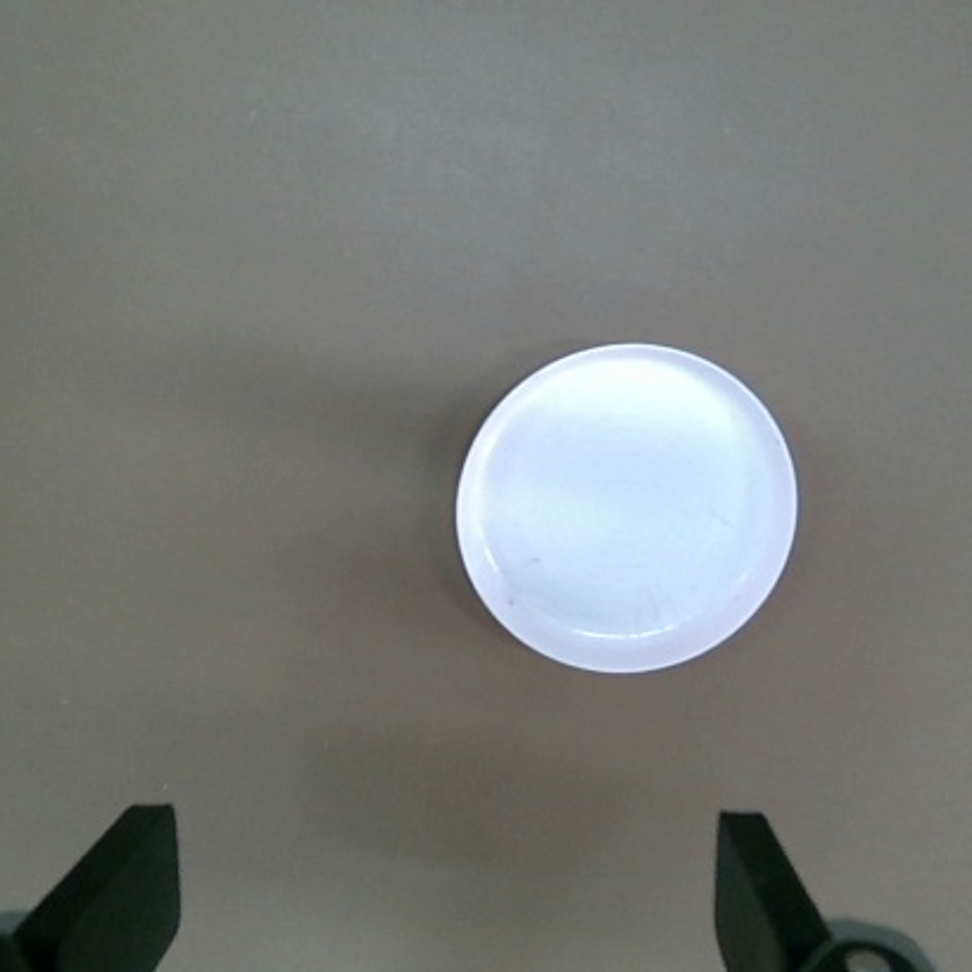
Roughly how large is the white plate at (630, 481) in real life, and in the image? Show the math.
Physical size ≈ 18.4 cm
Edges: (457, 508), (794, 508)
Size in the image = 794 - 457 = 337 px
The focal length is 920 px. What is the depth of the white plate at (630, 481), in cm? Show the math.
Depth = focal length · physical size / size in the image = 920 · 18.4 / 337 = 50.2 cm
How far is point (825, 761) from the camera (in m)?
0.559
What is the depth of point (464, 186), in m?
0.472
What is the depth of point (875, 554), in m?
0.527
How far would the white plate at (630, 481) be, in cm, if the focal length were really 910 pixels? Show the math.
Depth = focal length · physical size / size in the image = 910 · 18.4 / 337 = 49.7 cm
